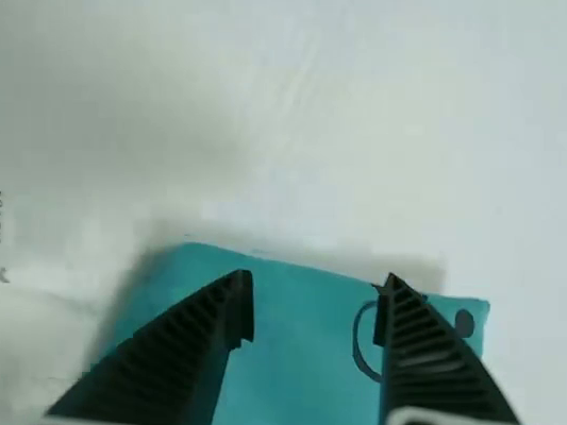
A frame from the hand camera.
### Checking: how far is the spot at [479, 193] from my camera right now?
~207 millimeters.

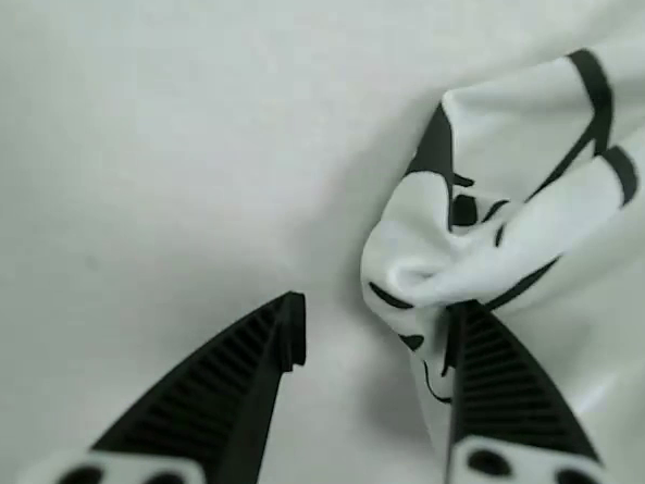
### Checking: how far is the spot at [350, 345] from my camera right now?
~150 millimeters.

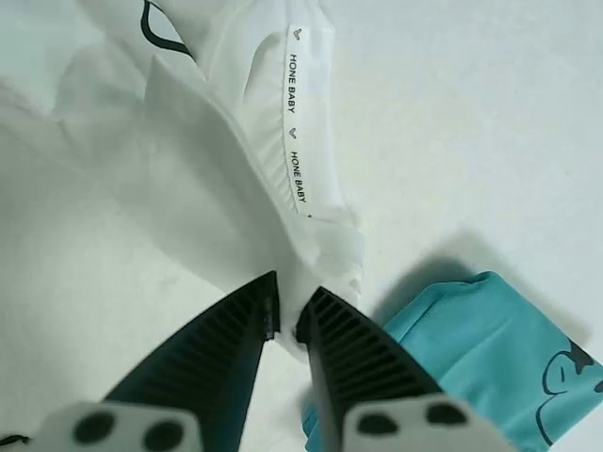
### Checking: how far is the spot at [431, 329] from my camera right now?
~239 millimeters.

